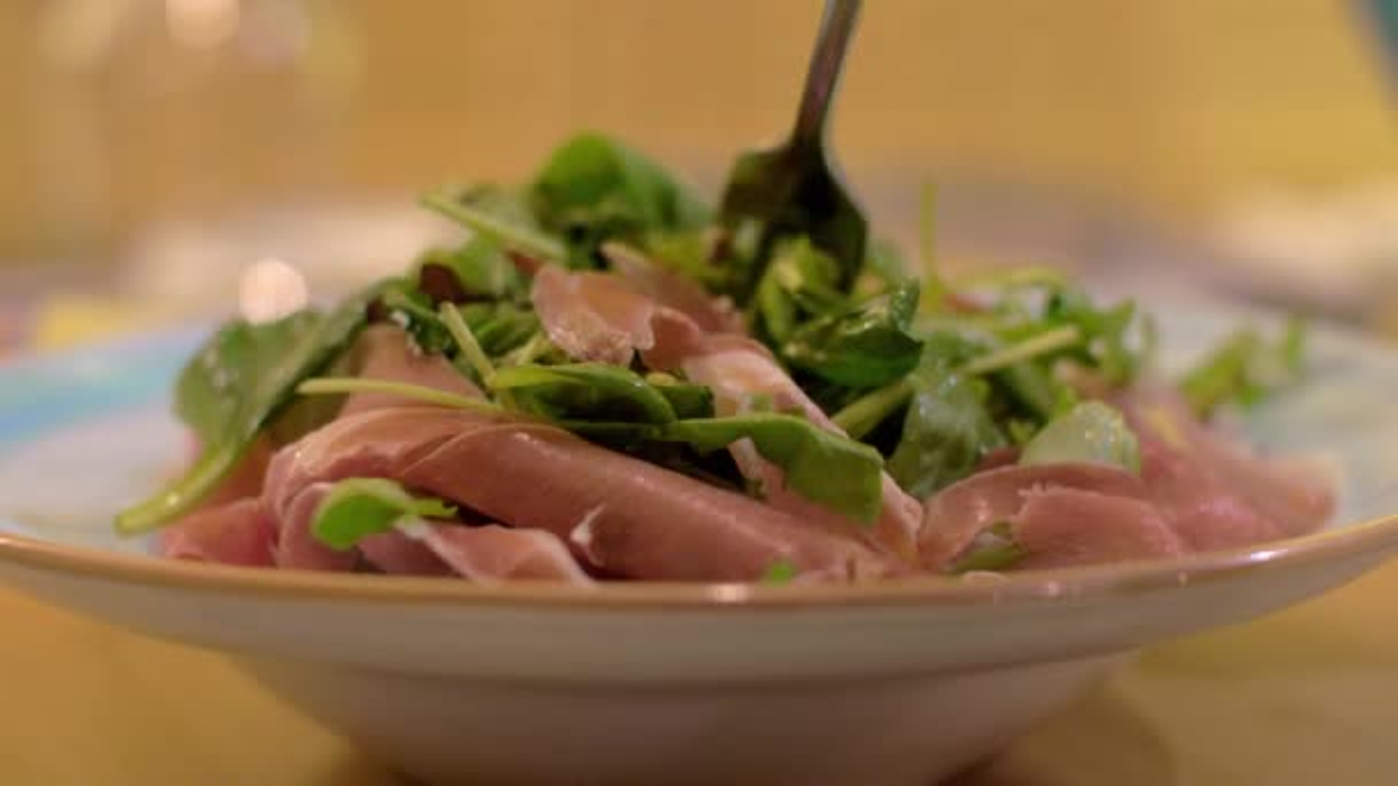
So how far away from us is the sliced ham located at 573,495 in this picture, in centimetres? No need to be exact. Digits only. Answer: 35
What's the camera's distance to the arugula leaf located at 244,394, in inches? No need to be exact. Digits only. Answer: 17
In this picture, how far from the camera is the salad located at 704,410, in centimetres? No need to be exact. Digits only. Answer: 37
